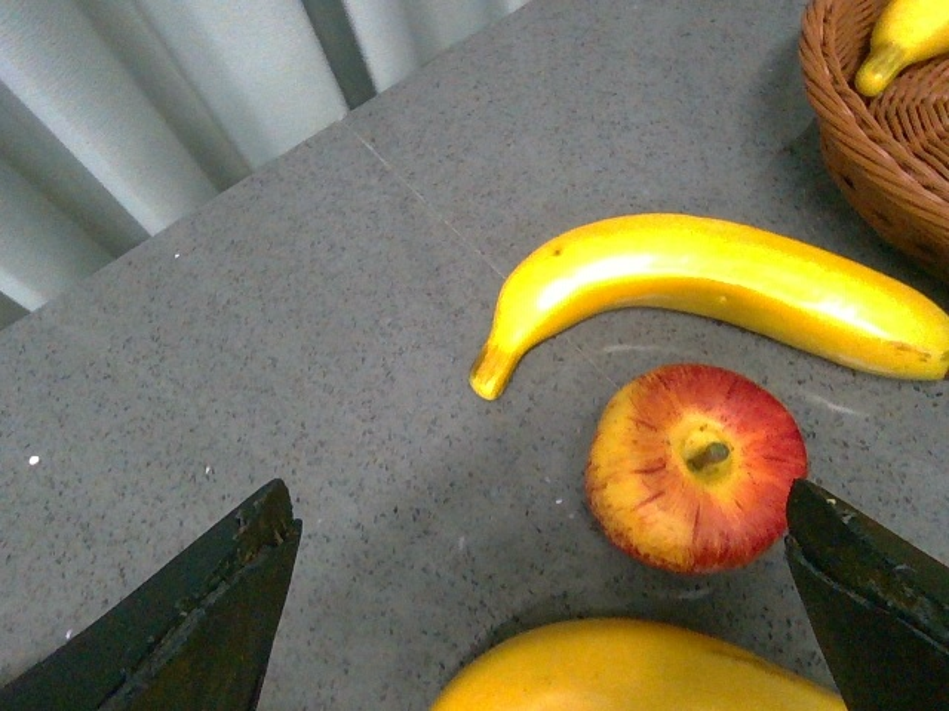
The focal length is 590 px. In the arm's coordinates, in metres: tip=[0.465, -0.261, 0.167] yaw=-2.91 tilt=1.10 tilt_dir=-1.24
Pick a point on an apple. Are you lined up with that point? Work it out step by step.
Apple: pixel (697, 452)
Where the gripper would land, going straight down: (565, 623)
Gap right in the image: about 0.048 m
Gap up in the image: about 0.041 m
Image right, in the arm's axes = (cos(yaw), sin(yaw)) = (cos(-2.91), sin(-2.91)) = (-0.973, -0.230)
Image up, in the arm's axes = (-sin(yaw), cos(yaw)) = (0.230, -0.973)
Move = gap right * image right + gap up * image up = 0.048 * (-0.973, -0.230) + 0.041 * (0.230, -0.973) = (-0.037, -0.051) m
Target = tip + move = (0.465, -0.261) + (-0.037, -0.051) = (0.428, -0.312) m
Distance to move = sqrt((-0.037)^2 + (-0.051)^2) = 0.063 m
Lined up (within 0.02 m)? 0.063 >= 0.02, so no
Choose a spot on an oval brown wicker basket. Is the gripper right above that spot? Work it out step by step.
Oval brown wicker basket: pixel (884, 144)
Where the gripper would land, going straight down: (565, 623)
Gap right in the image: about 0.138 m
Gap up in the image: about 0.158 m
Image right, in the arm's axes = (cos(yaw), sin(yaw)) = (cos(-2.91), sin(-2.91)) = (-0.973, -0.230)
Image up, in the arm's axes = (-sin(yaw), cos(yaw)) = (0.230, -0.973)
Move = gap right * image right + gap up * image up = 0.138 * (-0.973, -0.230) + 0.158 * (0.230, -0.973) = (-0.098, -0.185) m
Target = tip + move = (0.465, -0.261) + (-0.098, -0.185) = (0.367, -0.446) m
Distance to move = sqrt((-0.098)^2 + (-0.185)^2) = 0.209 m
Lined up (within 0.02 m)? 0.209 >= 0.02, so no
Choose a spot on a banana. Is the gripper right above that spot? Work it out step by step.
Banana: pixel (773, 285)
Where the gripper would land, going straight down: (565, 623)
Gap right in the image: about 0.093 m
Gap up in the image: about 0.117 m
Image right, in the arm's axes = (cos(yaw), sin(yaw)) = (cos(-2.91), sin(-2.91)) = (-0.973, -0.230)
Image up, in the arm's axes = (-sin(yaw), cos(yaw)) = (0.230, -0.973)
Move = gap right * image right + gap up * image up = 0.093 * (-0.973, -0.230) + 0.117 * (0.230, -0.973) = (-0.064, -0.135) m
Target = tip + move = (0.465, -0.261) + (-0.064, -0.135) = (0.401, -0.396) m
Distance to move = sqrt((-0.064)^2 + (-0.135)^2) = 0.149 m
Lined up (within 0.02 m)? 0.149 >= 0.02, so no
